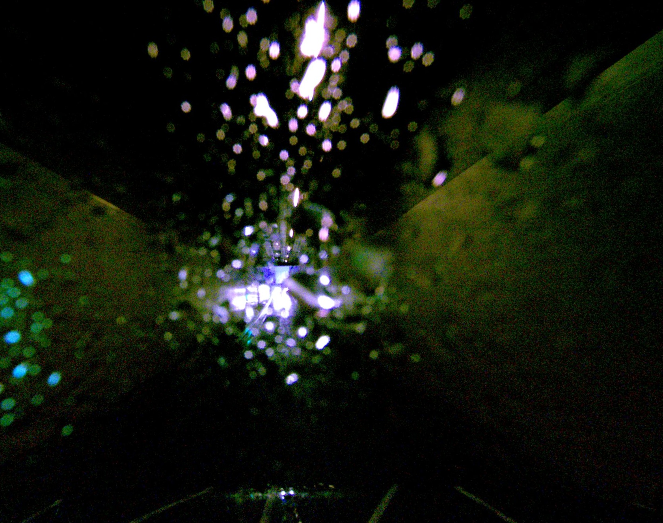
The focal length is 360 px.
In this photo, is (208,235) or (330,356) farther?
(208,235)

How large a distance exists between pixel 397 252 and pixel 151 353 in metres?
5.22

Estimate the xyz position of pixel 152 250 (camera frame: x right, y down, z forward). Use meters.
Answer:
(-3.55, -0.25, 6.81)

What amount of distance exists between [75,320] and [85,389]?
959 mm

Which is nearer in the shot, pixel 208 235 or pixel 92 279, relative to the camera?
pixel 92 279

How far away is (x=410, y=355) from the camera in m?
6.34

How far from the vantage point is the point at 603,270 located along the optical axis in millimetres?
2746

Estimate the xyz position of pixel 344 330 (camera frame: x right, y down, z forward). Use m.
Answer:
(0.49, 2.50, 13.04)

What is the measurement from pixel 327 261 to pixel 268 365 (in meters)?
9.95

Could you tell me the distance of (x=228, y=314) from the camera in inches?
643

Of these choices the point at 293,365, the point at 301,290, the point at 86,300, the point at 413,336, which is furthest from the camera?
the point at 301,290

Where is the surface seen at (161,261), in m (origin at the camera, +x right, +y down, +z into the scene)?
(-3.64, -0.04, 7.33)

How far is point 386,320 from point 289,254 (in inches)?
975

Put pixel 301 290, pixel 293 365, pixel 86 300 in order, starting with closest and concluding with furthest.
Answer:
pixel 86 300 < pixel 293 365 < pixel 301 290

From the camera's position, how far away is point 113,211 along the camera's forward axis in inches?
205

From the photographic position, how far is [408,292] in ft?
21.5

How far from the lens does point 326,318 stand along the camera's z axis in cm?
1853

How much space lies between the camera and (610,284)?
107 inches

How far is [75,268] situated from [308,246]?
831 inches

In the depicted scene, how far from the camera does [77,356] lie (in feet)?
13.2

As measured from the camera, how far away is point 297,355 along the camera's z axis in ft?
32.7

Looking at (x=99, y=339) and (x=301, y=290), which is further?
(x=301, y=290)

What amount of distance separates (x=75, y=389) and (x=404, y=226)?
19.2 feet
